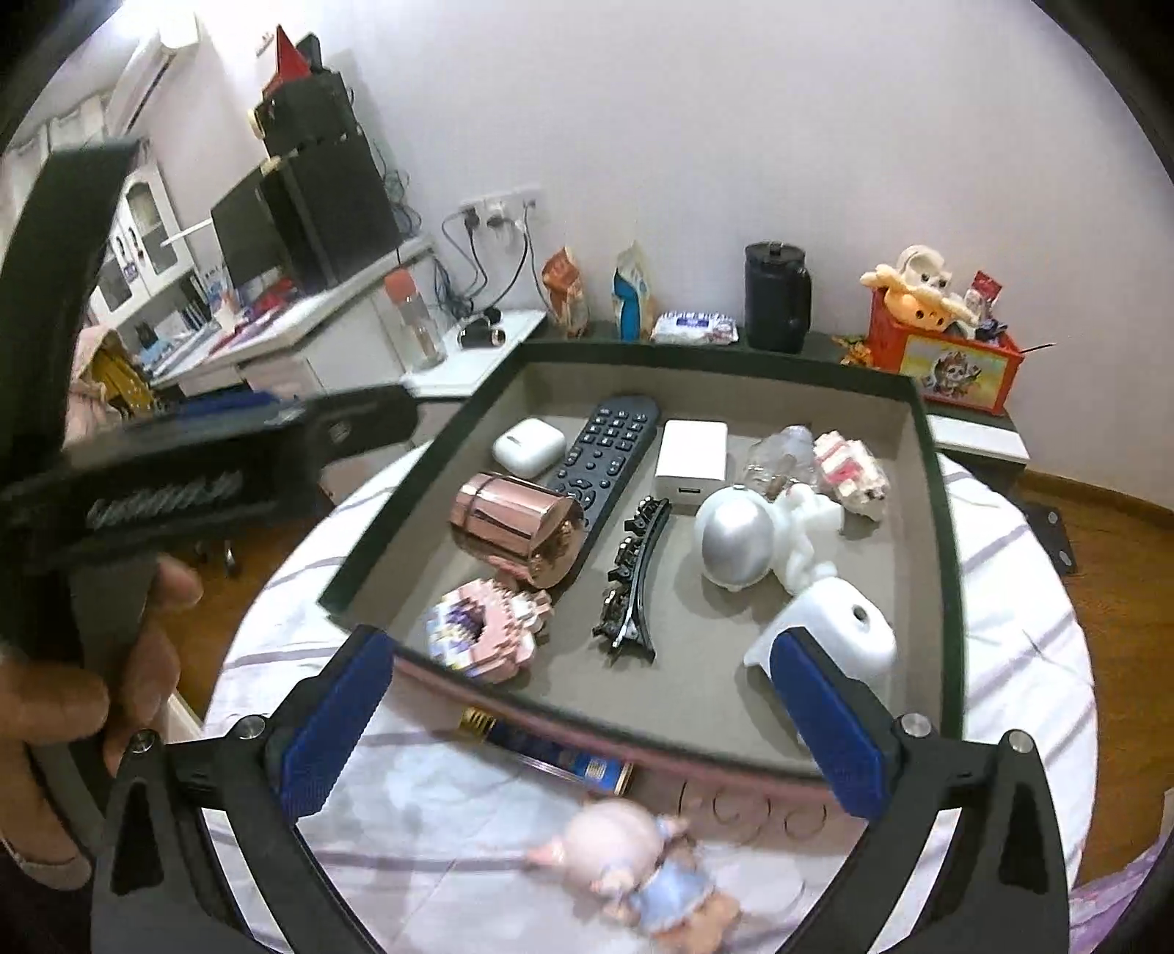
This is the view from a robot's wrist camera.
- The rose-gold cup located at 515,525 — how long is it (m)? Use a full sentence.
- Taking its longest dimension, the rose-gold cup located at 515,525 measures about 0.066 m.
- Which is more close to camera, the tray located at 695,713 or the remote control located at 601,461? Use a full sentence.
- When the tray located at 695,713 and the remote control located at 601,461 are compared by distance to the camera, the closer is the tray.
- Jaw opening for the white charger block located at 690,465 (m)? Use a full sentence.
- The true width of the white charger block located at 690,465 is 0.039 m.
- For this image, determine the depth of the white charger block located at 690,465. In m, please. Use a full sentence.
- In camera coordinates, the white charger block located at 690,465 has a depth of 0.247 m.
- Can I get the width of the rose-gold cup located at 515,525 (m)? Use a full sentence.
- To grasp the rose-gold cup located at 515,525, the gripper must open about 0.044 m.
